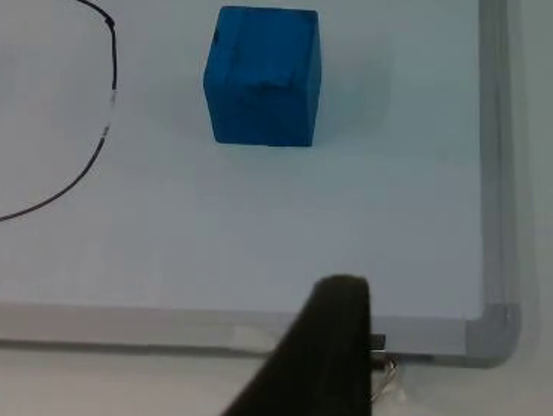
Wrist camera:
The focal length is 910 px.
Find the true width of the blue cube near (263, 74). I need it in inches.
Close to 2.3 inches.

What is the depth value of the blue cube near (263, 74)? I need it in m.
It's 0.427 meters away.

